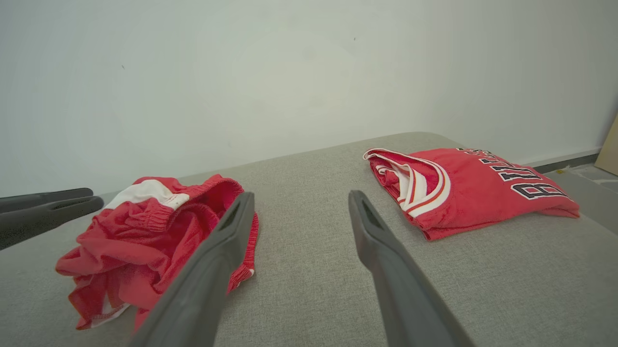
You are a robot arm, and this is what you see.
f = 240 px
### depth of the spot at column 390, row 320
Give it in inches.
It's roughly 2.6 in from the lens.

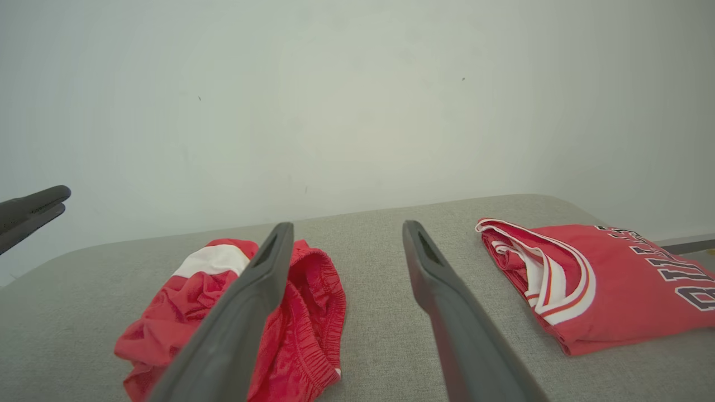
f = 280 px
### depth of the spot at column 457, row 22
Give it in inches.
It's roughly 20.7 in from the lens.

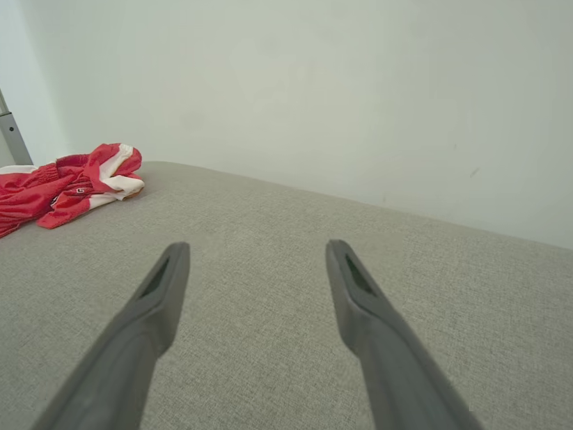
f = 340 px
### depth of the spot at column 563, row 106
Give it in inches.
It's roughly 17.1 in from the lens.

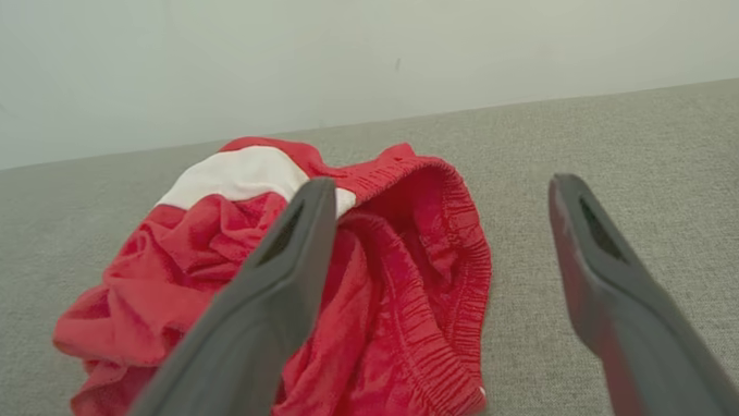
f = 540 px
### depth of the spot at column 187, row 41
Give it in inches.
It's roughly 28.1 in from the lens.

